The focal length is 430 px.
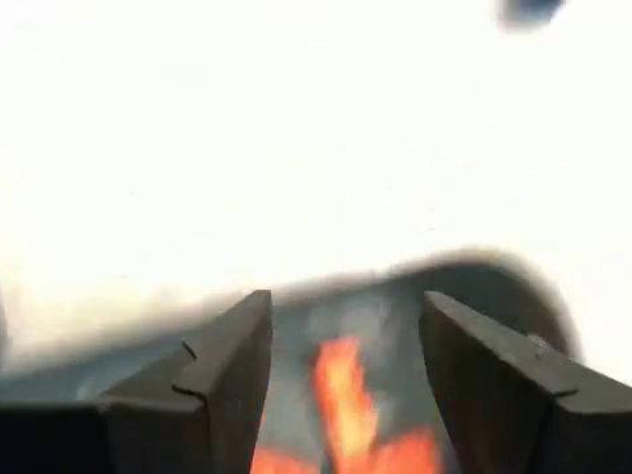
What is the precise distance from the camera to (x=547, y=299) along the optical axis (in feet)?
1.069

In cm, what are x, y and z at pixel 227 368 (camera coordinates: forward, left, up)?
(6.6, 1.4, -2.0)

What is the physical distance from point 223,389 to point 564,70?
381mm

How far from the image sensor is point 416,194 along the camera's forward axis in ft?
1.021

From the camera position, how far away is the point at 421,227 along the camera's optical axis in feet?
1.018

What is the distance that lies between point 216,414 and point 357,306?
0.238 metres

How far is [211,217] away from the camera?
282 mm

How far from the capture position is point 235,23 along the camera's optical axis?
11.53 inches

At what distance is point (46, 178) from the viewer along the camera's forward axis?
264 millimetres

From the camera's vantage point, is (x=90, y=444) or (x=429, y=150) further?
(x=429, y=150)

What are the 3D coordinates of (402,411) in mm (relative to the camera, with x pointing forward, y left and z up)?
(292, -59, -118)

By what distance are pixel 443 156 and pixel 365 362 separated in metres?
0.158

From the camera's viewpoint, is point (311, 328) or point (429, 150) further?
point (429, 150)

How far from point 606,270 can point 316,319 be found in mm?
235

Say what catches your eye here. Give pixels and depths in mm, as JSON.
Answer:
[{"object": "orange blocks", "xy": [341, 382], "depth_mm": 274}]

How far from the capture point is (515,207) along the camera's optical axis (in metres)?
0.326

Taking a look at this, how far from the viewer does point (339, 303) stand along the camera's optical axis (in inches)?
11.48

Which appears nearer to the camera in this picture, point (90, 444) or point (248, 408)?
point (90, 444)
